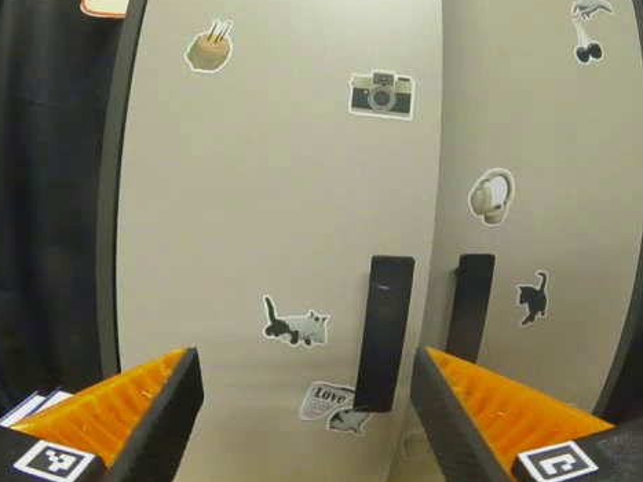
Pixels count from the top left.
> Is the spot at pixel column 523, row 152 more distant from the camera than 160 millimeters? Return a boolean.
True
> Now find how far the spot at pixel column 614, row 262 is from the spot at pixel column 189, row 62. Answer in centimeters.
They're about 42.0 centimeters apart.
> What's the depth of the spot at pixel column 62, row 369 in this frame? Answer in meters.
The spot at pixel column 62, row 369 sits about 0.705 meters away.
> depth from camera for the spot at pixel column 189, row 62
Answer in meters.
Approximately 0.280 meters.
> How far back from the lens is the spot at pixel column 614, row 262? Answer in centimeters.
The spot at pixel column 614, row 262 sits about 35.3 centimeters away.
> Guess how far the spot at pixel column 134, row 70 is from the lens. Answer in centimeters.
28.3 centimeters or so.
